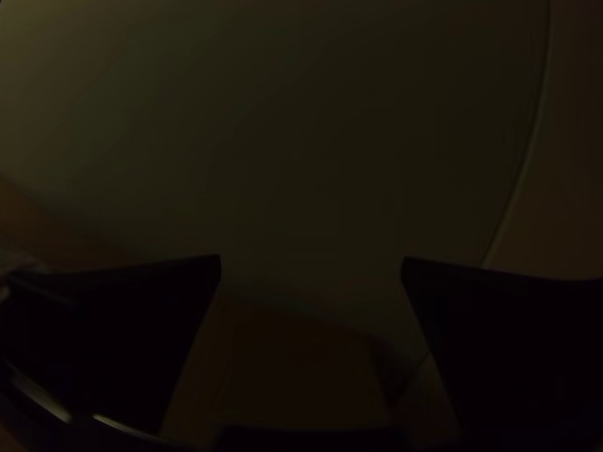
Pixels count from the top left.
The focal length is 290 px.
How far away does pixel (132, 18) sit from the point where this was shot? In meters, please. 0.435
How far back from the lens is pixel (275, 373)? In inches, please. 16.9
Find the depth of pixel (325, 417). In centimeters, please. 36.7
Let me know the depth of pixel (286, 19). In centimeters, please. 45.4
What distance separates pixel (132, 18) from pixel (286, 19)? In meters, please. 0.359
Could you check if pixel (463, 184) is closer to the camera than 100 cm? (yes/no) Yes.
